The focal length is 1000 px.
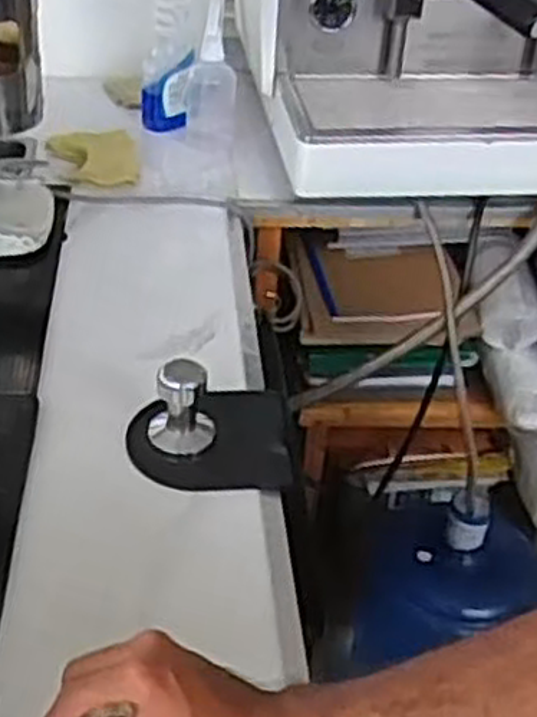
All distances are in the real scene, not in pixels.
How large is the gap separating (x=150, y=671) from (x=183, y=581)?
0.927ft

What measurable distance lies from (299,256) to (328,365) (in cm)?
17.3

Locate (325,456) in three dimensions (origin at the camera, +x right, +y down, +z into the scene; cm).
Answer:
(8.4, 14.6, 156.0)

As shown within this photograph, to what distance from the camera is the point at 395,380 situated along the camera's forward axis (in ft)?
4.817

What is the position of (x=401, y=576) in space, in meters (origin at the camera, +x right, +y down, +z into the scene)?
(0.170, 0.282, 1.357)

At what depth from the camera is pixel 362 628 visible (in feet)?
4.482

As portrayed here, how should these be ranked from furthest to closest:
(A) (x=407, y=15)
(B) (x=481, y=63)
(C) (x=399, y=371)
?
(C) (x=399, y=371)
(B) (x=481, y=63)
(A) (x=407, y=15)

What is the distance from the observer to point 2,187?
3.536ft

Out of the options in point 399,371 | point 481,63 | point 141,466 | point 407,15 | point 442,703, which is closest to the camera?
point 442,703

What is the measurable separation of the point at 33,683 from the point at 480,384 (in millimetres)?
919

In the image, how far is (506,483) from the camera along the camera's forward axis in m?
1.569

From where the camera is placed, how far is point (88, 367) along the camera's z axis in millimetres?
917

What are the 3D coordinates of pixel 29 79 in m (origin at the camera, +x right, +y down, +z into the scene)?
(-0.250, -0.291, 1.013)

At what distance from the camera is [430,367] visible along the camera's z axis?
4.728 feet

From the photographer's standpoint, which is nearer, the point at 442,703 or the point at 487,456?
the point at 442,703

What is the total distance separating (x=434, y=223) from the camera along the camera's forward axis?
1.266m

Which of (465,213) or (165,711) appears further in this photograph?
(465,213)

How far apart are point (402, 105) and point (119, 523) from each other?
737 millimetres

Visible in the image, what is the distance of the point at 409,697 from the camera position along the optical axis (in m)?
0.481

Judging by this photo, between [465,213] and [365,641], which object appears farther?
[365,641]

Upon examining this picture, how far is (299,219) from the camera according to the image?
4.064 feet

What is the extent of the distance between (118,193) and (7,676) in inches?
26.21

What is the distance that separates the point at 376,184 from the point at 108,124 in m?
0.454
